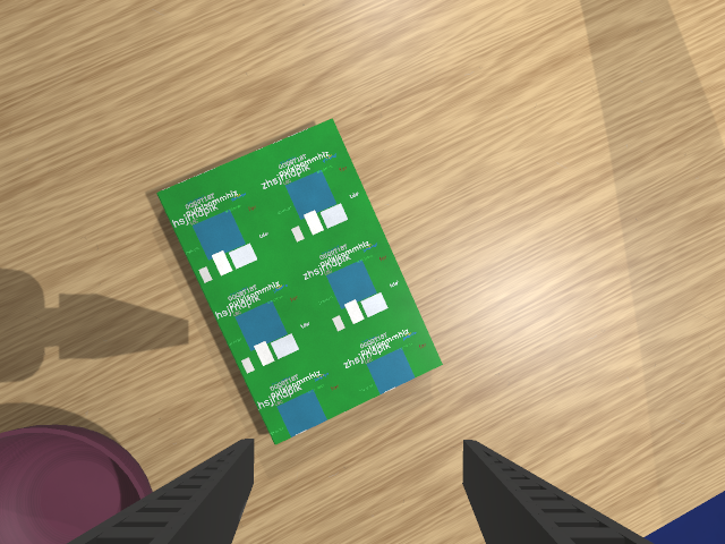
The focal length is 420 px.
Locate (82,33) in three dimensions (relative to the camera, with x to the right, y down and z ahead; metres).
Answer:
(-0.206, -0.175, 0.310)

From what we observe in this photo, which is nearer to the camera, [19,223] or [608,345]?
[19,223]

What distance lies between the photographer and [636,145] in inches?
13.67

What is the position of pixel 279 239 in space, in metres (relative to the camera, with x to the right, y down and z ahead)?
(-0.059, -0.023, 0.301)

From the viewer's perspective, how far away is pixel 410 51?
0.331m

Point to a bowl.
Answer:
[62,483]

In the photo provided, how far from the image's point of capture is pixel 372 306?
1.007ft

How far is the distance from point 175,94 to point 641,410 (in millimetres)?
447

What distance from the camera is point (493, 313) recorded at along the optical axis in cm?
33.8

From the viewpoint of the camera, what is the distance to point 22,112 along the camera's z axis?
1.007ft

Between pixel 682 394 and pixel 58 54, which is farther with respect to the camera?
pixel 682 394

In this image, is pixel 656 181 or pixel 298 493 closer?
pixel 298 493

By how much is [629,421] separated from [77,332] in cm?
43.9

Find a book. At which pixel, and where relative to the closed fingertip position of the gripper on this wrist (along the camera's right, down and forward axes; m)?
(300,279), offset (-0.043, -0.053, 0.173)

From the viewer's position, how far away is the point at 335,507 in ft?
1.077

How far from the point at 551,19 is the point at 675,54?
110mm

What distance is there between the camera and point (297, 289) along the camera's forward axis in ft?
0.992

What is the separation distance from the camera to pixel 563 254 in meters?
0.343

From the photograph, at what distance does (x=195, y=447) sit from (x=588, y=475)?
31.4cm
